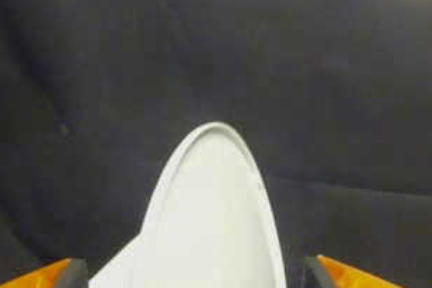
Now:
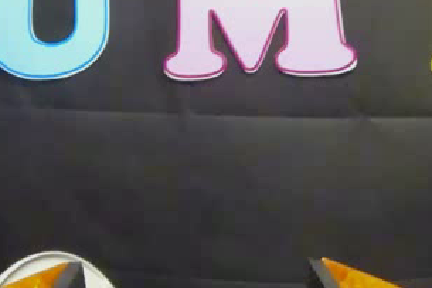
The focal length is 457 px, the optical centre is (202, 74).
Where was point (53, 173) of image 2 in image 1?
[160, 50]
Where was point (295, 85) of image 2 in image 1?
out of view
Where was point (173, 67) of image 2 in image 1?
out of view
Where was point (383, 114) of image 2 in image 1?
out of view
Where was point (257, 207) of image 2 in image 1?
[394, 98]
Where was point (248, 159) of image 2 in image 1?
[393, 41]
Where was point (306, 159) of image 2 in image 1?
out of view
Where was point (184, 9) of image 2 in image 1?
out of view
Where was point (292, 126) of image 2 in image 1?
out of view
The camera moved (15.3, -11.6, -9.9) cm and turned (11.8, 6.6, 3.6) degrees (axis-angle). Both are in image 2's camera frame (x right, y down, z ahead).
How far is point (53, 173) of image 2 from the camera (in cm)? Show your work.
Same point in image 1: (160, 50)
Lens distortion: too large to triangulate
Depth by eye ≈ 94.8 cm
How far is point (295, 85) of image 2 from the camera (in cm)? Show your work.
Same point in image 1: out of view, so can't triangulate
Depth by eye ≈ 84.7 cm
